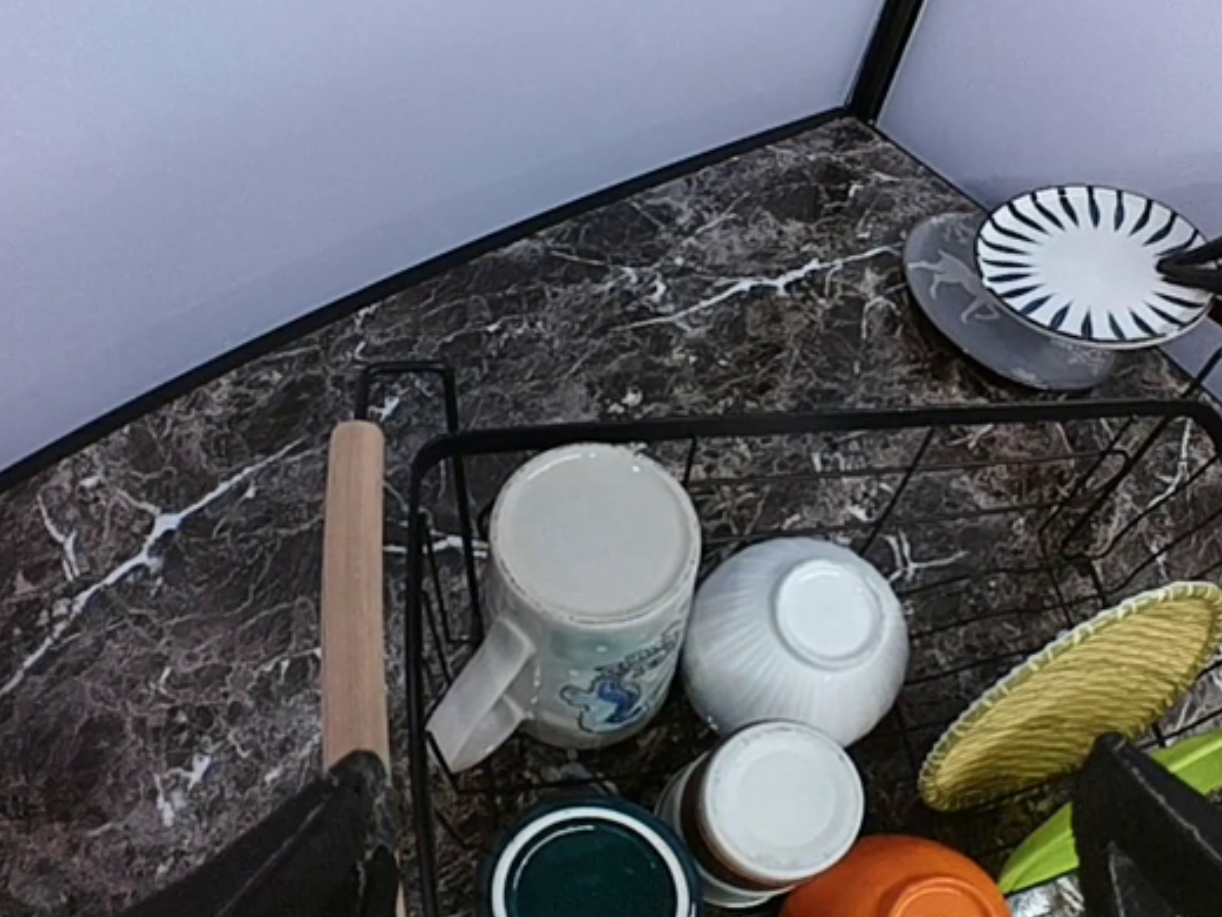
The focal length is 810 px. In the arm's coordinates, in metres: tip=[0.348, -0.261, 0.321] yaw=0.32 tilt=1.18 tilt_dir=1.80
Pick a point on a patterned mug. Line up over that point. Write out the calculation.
Patterned mug: pixel (594, 535)
Where the gripper would land: (607, 912)
Gap right in the picture ≈ -0.017 m
Gap up in the picture ≈ 0.121 m
Picture right, in the arm's axes = (cos(yaw), sin(yaw)) = (cos(0.32), sin(0.32)) = (0.949, 0.315)
Picture up, in the arm's axes = (-sin(yaw), cos(yaw)) = (-0.315, 0.949)
Move = gap right * picture right + gap up * picture up = -0.017 * (0.949, 0.315) + 0.121 * (-0.315, 0.949) = (-0.054, 0.109) m
Goal = tip + move = (0.348, -0.261) + (-0.054, 0.109) = (0.294, -0.152) m
Length of the move = sqrt((-0.054)^2 + 0.109^2) = 0.122 m
Lined up before the move (within 0.02 m)? 0.122 >= 0.02, so no
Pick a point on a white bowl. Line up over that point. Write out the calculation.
White bowl: pixel (798, 639)
Where the gripper would land: (607, 912)
Gap right in the picture ≈ 0.079 m
Gap up in the picture ≈ 0.124 m
Picture right, in the arm's axes = (cos(yaw), sin(yaw)) = (cos(0.32), sin(0.32)) = (0.949, 0.315)
Picture up, in the arm's axes = (-sin(yaw), cos(yaw)) = (-0.315, 0.949)
Move = gap right * picture right + gap up * picture up = 0.079 * (0.949, 0.315) + 0.124 * (-0.315, 0.949) = (0.036, 0.143) m
Goal = tip + move = (0.348, -0.261) + (0.036, 0.143) = (0.384, -0.118) m
Length of the move = sqrt(0.036^2 + 0.143^2) = 0.147 m
Lined up before the move (within 0.02 m)? 0.147 >= 0.02, so no
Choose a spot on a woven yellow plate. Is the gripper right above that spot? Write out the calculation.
Woven yellow plate: pixel (1117, 669)
Where the gripper would land: (607, 912)
Gap right in the picture ≈ 0.247 m
Gap up in the picture ≈ 0.108 m
Picture right, in the arm's axes = (cos(yaw), sin(yaw)) = (cos(0.32), sin(0.32)) = (0.949, 0.315)
Picture up, in the arm's axes = (-sin(yaw), cos(yaw)) = (-0.315, 0.949)
Move = gap right * picture right + gap up * picture up = 0.247 * (0.949, 0.315) + 0.108 * (-0.315, 0.949) = (0.200, 0.180) m
Goal = tip + move = (0.348, -0.261) + (0.200, 0.180) = (0.548, -0.081) m
Length of the move = sqrt(0.200^2 + 0.180^2) = 0.269 m
Lined up (within 0.02 m)? 0.269 >= 0.02, so no
